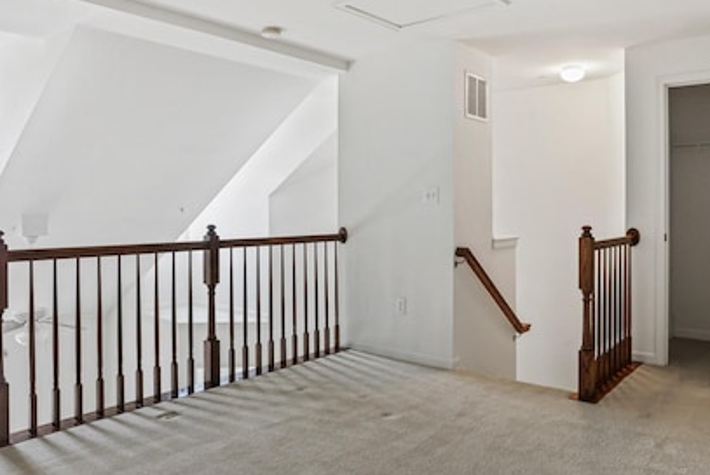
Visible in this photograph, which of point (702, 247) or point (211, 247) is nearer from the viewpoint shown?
point (211, 247)

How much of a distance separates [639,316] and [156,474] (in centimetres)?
342

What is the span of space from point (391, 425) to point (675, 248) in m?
3.52

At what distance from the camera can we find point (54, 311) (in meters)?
3.50

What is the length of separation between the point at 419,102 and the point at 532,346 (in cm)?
293

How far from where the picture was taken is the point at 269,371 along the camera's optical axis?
171 inches

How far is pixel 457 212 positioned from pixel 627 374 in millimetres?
1619

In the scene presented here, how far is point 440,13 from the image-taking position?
3.62 m

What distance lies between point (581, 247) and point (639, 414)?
987mm

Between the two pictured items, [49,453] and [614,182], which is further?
[614,182]

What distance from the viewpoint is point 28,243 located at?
18.1ft

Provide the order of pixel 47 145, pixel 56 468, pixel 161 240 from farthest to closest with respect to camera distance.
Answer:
pixel 161 240
pixel 47 145
pixel 56 468

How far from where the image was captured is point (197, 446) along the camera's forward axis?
3.01 meters

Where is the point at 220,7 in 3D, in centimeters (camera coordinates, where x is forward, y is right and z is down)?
(364, -80, -138)

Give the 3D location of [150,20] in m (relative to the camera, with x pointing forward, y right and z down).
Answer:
(3.63, -1.20, -1.29)

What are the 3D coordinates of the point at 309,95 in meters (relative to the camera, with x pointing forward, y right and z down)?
(5.75, -0.42, -1.36)

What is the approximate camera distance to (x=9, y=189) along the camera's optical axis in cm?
493

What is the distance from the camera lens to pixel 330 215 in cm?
687

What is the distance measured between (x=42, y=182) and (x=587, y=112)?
15.7 feet

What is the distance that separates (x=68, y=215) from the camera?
5456mm

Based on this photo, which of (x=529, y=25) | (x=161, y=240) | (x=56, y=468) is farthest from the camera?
(x=161, y=240)

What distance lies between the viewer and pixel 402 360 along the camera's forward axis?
15.0 ft

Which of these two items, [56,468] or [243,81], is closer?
[56,468]
